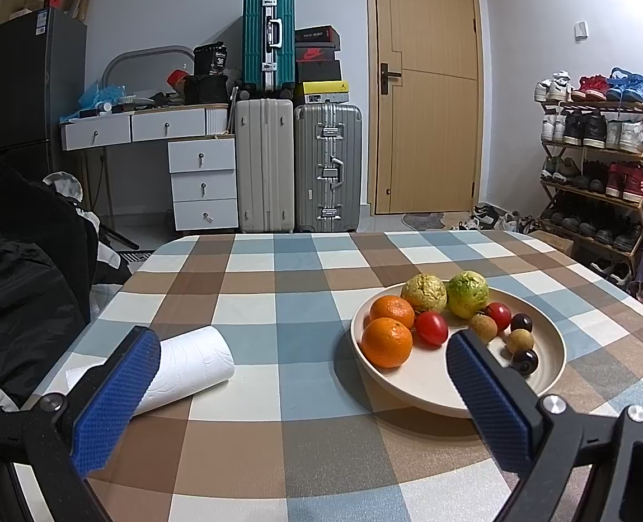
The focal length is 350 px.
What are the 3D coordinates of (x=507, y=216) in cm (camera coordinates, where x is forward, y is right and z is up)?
(232.7, 141.5, 31.2)

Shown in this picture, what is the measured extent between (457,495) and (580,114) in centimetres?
204.6

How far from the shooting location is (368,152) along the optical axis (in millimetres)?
2652

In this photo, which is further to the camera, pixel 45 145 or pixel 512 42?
pixel 512 42

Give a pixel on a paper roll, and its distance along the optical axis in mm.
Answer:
(189, 370), 256 mm

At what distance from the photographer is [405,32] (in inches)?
90.70

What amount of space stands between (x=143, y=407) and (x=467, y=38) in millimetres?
3299

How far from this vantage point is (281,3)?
169.3 centimetres

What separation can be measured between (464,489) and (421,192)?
287.3cm

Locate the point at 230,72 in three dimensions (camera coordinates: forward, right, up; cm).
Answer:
(190.1, -57.5, 119.3)

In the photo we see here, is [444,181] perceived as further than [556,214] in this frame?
Yes

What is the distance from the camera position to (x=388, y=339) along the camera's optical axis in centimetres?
30.0

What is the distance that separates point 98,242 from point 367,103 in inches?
89.86

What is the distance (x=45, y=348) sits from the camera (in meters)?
0.423

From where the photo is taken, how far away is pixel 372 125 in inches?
101.07

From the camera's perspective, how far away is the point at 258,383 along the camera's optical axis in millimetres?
295

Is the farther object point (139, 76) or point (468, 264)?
point (139, 76)

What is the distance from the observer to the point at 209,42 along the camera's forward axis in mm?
2017
